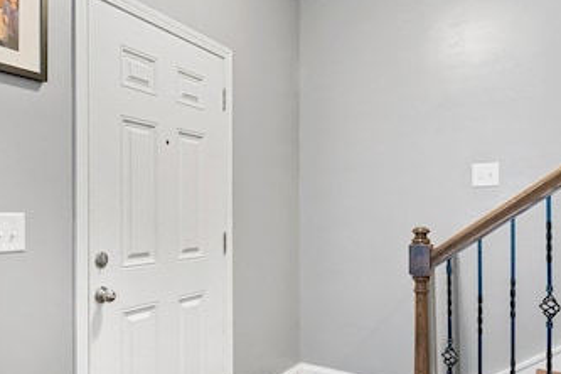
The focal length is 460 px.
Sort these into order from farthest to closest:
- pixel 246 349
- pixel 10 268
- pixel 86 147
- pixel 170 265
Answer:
pixel 246 349
pixel 170 265
pixel 86 147
pixel 10 268

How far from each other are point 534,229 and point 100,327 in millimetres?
2261

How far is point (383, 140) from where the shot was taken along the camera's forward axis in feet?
9.80

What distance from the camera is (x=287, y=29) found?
123 inches

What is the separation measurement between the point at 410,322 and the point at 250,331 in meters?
0.96

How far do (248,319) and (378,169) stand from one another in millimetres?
1225

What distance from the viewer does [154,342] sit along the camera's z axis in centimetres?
192

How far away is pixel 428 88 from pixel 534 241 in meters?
1.02

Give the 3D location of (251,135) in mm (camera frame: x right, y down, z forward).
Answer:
(-185, -291, 2689)

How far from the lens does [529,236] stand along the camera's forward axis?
8.69 ft

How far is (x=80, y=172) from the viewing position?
1.57 meters

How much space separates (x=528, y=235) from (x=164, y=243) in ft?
6.33

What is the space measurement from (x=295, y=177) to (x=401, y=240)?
782 millimetres

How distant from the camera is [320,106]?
3.17 m

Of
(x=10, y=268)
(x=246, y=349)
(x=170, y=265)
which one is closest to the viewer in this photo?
(x=10, y=268)

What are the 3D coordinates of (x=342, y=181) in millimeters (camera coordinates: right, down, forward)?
(377, -27, 3070)

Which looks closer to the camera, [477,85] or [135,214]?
[135,214]

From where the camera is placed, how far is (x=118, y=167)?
1.75m

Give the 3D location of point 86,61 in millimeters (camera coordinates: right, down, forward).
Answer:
(-718, -460, 1623)

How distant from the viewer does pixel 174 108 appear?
2075 millimetres

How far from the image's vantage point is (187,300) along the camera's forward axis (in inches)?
84.0

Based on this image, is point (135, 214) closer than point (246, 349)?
Yes

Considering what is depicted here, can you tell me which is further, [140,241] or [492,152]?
[492,152]
